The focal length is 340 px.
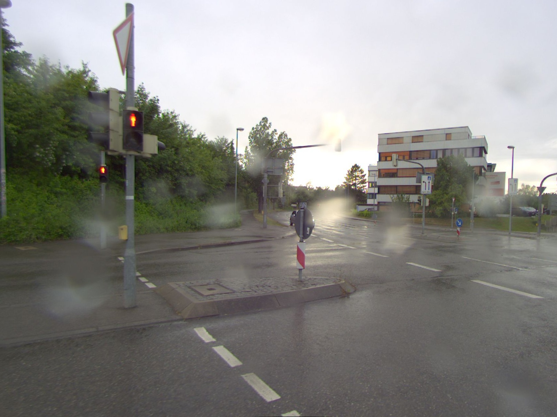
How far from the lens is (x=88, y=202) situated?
1627cm

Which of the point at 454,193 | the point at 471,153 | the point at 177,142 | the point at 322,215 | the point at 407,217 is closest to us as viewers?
the point at 322,215

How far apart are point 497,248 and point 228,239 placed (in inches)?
486

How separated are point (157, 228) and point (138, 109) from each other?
13895 millimetres

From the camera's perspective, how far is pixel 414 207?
55.1 metres

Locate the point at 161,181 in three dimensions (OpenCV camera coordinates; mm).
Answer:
(-7626, -1689, 22834)

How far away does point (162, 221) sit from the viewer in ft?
61.6

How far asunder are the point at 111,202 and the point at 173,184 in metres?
6.10

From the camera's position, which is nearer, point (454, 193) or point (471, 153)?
point (454, 193)

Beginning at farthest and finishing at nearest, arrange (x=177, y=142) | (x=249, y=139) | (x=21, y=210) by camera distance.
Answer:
(x=249, y=139), (x=177, y=142), (x=21, y=210)

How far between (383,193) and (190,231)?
54.4m

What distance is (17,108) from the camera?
623 inches

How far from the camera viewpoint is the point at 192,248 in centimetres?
1298

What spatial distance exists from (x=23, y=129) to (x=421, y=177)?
84.4ft

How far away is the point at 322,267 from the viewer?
6.49 meters

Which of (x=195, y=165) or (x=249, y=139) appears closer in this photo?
(x=195, y=165)

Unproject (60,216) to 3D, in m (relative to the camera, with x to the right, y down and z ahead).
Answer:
(-8.64, 0.32, 14.08)

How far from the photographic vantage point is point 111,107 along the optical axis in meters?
4.98

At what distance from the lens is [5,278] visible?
1252cm

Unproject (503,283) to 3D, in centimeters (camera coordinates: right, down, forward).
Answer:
(509, 164, 749)

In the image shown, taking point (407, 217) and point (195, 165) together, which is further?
point (407, 217)

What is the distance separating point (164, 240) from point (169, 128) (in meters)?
9.75

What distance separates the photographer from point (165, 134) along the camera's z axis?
25.5m
